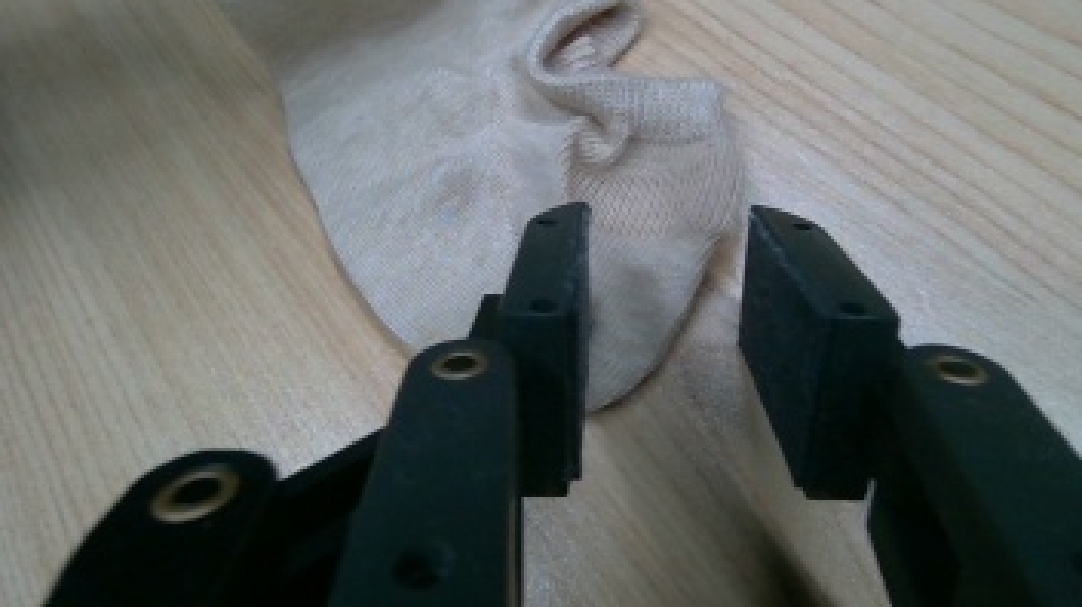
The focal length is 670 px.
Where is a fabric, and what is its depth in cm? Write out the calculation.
Position in the image: (439, 35)
Endpoints: (305, 174), (628, 0)
Size in pixels = sqrt((628 - 305)^2 + (174 - 0)^2) = 367 px
True size ≈ 8.1 cm
Depth = focal length * true size / size in pixels = 670 * 8.1 / 367 = 14.8 cm
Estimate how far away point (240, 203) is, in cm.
14.2
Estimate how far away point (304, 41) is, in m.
0.156
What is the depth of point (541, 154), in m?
0.117
